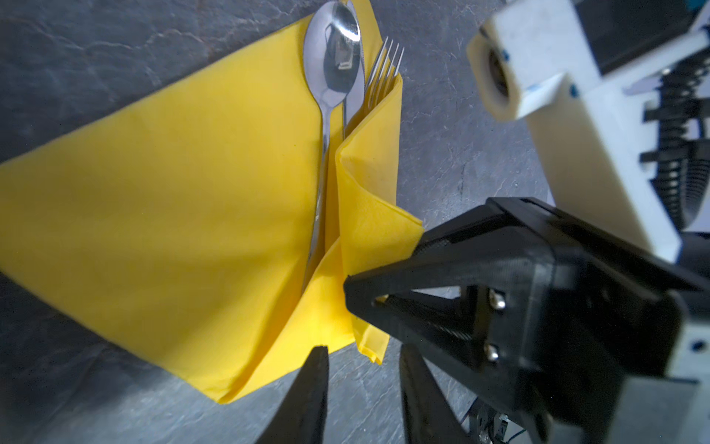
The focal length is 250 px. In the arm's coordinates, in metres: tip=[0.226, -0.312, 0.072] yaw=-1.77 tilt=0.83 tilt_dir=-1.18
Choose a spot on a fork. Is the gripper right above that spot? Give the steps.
Fork: pixel (381, 79)
Spot straight below the gripper: (291, 318)
Offset right in the image ~ 0.065 m
Offset up in the image ~ 0.137 m
Image right, in the arm's axes = (cos(yaw), sin(yaw)) = (cos(-1.77), sin(-1.77)) = (-0.198, -0.980)
Image up, in the arm's axes = (-sin(yaw), cos(yaw)) = (0.980, -0.198)
Move = offset right * image right + offset up * image up = 0.065 * (-0.198, -0.980) + 0.137 * (0.980, -0.198) = (0.121, -0.091) m
New position = tip + move = (0.226, -0.312) + (0.121, -0.091) = (0.347, -0.403) m
Distance to move = sqrt(0.121**2 + (-0.091)**2) = 0.151 m
Lined up (within 0.02 m)? 0.151 >= 0.02, so no
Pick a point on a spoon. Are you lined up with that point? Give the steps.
Spoon: pixel (331, 43)
Spot straight below the gripper: (291, 318)
Offset right in the image ~ 0.021 m
Offset up in the image ~ 0.138 m
Image right, in the arm's axes = (cos(yaw), sin(yaw)) = (cos(-1.77), sin(-1.77)) = (-0.198, -0.980)
Image up, in the arm's axes = (-sin(yaw), cos(yaw)) = (0.980, -0.198)
Move = offset right * image right + offset up * image up = 0.021 * (-0.198, -0.980) + 0.138 * (0.980, -0.198) = (0.131, -0.048) m
New position = tip + move = (0.226, -0.312) + (0.131, -0.048) = (0.357, -0.360) m
Distance to move = sqrt(0.131**2 + (-0.048)**2) = 0.140 m
Lined up (within 0.02 m)? 0.140 >= 0.02, so no
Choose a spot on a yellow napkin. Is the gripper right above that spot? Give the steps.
Yellow napkin: pixel (156, 219)
Spot straight below the gripper: (291, 318)
Offset right in the image ~ -0.054 m
Offset up in the image ~ 0.050 m
Image right, in the arm's axes = (cos(yaw), sin(yaw)) = (cos(-1.77), sin(-1.77)) = (-0.198, -0.980)
Image up, in the arm's axes = (-sin(yaw), cos(yaw)) = (0.980, -0.198)
Move = offset right * image right + offset up * image up = -0.054 * (-0.198, -0.980) + 0.050 * (0.980, -0.198) = (0.060, 0.043) m
New position = tip + move = (0.226, -0.312) + (0.060, 0.043) = (0.286, -0.269) m
Distance to move = sqrt(0.060**2 + 0.043**2) = 0.074 m
Lined up (within 0.02 m)? 0.074 >= 0.02, so no
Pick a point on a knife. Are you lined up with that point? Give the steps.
Knife: pixel (353, 102)
Spot straight below the gripper: (291, 318)
Offset right in the image ~ 0.042 m
Offset up in the image ~ 0.116 m
Image right, in the arm's axes = (cos(yaw), sin(yaw)) = (cos(-1.77), sin(-1.77)) = (-0.198, -0.980)
Image up, in the arm's axes = (-sin(yaw), cos(yaw)) = (0.980, -0.198)
Move = offset right * image right + offset up * image up = 0.042 * (-0.198, -0.980) + 0.116 * (0.980, -0.198) = (0.105, -0.064) m
New position = tip + move = (0.226, -0.312) + (0.105, -0.064) = (0.331, -0.376) m
Distance to move = sqrt(0.105**2 + (-0.064)**2) = 0.123 m
Lined up (within 0.02 m)? 0.123 >= 0.02, so no
